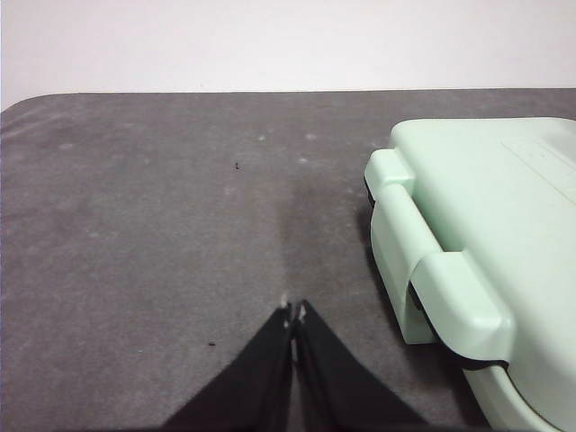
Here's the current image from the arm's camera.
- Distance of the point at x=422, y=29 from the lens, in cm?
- Around 64.8 centimeters
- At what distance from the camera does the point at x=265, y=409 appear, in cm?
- Around 7.5 centimeters
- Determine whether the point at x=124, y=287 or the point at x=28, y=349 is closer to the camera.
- The point at x=28, y=349
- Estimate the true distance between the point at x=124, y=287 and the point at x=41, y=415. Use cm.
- Around 9.7 centimeters
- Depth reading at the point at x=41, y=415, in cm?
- Around 21.5 centimeters
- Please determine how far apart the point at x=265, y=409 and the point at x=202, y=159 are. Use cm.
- Around 41.7 centimeters
